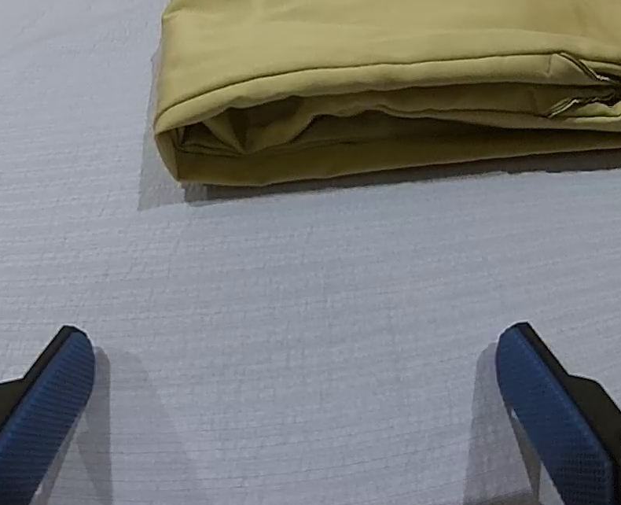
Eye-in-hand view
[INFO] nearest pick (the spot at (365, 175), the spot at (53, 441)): The spot at (53, 441)
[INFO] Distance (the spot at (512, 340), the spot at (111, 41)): 19.4 cm
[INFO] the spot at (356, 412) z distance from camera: 11.0 cm
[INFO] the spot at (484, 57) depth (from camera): 12.5 cm
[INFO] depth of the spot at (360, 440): 10.7 cm
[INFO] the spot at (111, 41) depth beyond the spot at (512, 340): 8.1 cm
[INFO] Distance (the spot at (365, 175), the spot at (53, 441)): 11.3 cm
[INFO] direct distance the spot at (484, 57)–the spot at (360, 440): 10.8 cm
